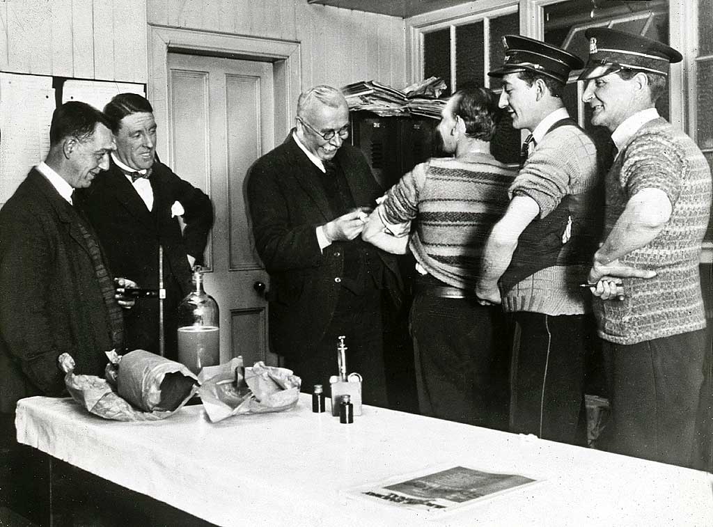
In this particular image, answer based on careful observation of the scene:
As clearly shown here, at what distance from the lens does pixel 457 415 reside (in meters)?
3.19

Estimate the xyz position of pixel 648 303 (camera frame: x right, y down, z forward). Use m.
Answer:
(0.95, 0.13, 2.54)

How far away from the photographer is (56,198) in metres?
3.00

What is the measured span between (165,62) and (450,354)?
6.17 feet

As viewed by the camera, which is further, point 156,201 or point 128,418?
point 156,201

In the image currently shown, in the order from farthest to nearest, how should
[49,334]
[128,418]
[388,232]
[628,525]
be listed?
[388,232] → [49,334] → [128,418] → [628,525]

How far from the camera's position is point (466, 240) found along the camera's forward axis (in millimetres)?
3066

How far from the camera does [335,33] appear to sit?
409cm

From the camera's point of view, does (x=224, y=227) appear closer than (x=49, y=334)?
No

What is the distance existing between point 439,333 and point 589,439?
0.72 m

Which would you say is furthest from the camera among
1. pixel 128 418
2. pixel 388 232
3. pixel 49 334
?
pixel 388 232

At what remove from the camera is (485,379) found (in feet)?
10.5

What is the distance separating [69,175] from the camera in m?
3.10

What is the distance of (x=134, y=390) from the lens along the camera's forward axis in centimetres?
212

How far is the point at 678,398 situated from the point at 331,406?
1.18 meters

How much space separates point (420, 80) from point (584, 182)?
1.51 metres

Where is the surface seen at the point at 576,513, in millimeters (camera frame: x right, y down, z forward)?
(374, 426, 1326)

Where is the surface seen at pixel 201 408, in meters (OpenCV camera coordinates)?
(-0.45, 0.42, 2.24)

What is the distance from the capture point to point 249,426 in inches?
79.4

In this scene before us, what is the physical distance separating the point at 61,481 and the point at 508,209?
176cm

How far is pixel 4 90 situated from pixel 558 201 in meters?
2.21

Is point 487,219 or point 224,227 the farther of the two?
point 224,227

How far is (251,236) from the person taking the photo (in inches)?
162
